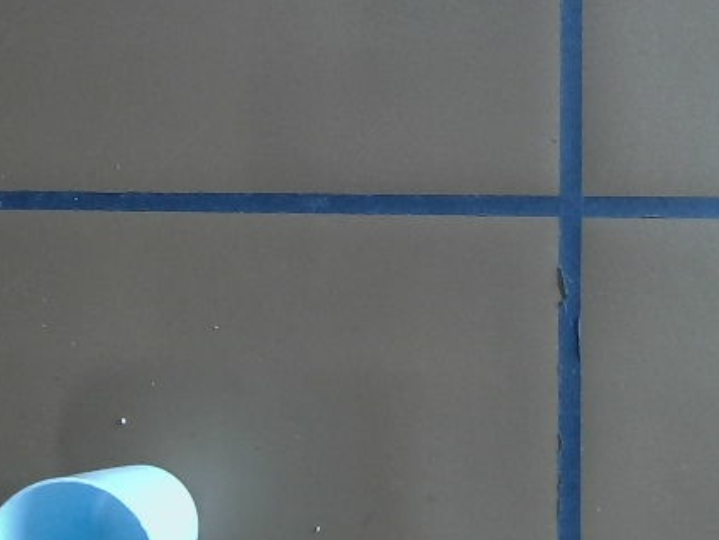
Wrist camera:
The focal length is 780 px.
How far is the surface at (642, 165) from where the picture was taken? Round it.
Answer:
37 centimetres.
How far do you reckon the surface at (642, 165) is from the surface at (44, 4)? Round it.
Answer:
31 centimetres.
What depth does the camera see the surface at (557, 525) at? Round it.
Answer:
37 centimetres.
